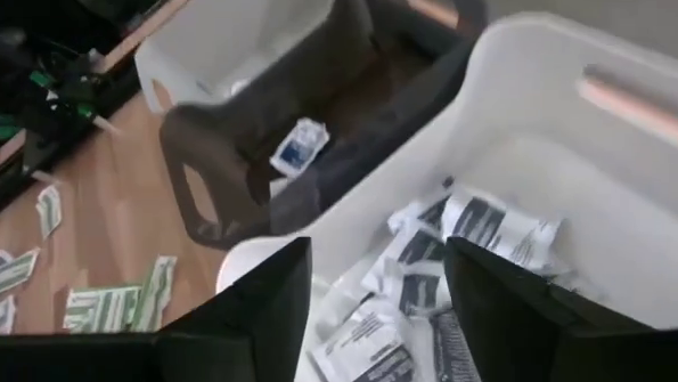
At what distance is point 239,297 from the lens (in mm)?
69

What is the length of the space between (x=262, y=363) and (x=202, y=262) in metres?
0.253

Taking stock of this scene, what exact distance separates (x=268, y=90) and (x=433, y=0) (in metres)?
0.138

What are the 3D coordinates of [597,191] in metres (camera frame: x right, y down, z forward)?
(0.134, 0.000, 0.186)

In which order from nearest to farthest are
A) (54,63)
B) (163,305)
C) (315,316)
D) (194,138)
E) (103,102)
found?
(315,316), (194,138), (163,305), (103,102), (54,63)

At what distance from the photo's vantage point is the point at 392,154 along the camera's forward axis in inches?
7.55

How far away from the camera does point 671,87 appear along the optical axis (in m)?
0.128

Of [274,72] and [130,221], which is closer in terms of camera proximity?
[274,72]

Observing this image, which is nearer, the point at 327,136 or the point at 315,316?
the point at 315,316

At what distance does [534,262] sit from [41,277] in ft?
1.508

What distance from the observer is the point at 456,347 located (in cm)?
15.3

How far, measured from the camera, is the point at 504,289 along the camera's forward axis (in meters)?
0.072

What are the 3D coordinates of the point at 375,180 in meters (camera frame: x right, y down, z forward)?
(0.020, -0.006, 0.195)

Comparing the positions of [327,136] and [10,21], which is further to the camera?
[10,21]

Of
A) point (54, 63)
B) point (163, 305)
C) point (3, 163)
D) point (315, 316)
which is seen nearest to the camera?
point (315, 316)

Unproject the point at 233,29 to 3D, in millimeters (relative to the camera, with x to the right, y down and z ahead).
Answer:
(-109, -166, 377)

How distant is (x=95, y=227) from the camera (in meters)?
0.388

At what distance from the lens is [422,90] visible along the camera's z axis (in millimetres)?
176

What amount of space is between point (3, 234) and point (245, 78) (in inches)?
14.79

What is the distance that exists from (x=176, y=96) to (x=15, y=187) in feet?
1.088

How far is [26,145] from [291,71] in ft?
1.436

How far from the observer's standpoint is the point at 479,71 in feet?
0.586

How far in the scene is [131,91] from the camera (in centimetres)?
49.5
